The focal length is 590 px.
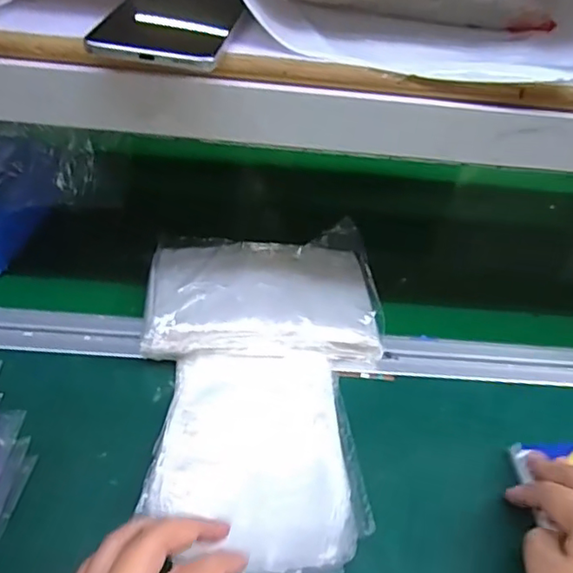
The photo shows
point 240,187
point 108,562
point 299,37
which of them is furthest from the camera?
point 240,187

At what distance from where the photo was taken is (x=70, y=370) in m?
0.44

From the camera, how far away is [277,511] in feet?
1.22

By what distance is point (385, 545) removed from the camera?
365 millimetres

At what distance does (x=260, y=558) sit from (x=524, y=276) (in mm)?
684

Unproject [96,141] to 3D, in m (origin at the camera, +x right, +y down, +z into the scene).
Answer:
(-0.180, -0.137, 0.562)

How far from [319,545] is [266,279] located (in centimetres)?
21.6

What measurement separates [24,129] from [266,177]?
44.4cm

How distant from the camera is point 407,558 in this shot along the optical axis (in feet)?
1.18

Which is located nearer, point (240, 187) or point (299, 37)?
point (299, 37)

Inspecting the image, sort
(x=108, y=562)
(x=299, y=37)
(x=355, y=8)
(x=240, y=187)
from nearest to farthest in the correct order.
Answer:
(x=108, y=562)
(x=299, y=37)
(x=355, y=8)
(x=240, y=187)

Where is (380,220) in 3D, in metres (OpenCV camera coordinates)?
(0.147, -0.104, 0.916)

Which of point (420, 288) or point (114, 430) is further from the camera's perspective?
point (420, 288)

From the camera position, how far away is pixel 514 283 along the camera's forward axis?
2.953 ft

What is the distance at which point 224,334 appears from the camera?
0.45m

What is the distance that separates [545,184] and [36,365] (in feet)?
2.18

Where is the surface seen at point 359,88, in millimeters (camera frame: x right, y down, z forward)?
(44, -119, 354)

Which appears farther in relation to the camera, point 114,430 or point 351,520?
point 114,430

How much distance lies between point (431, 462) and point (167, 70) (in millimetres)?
310

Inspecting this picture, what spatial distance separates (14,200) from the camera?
47.2 cm

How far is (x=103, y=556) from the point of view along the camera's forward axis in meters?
0.29

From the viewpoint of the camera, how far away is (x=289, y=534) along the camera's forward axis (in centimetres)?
36.1

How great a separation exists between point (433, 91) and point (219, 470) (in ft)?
0.91
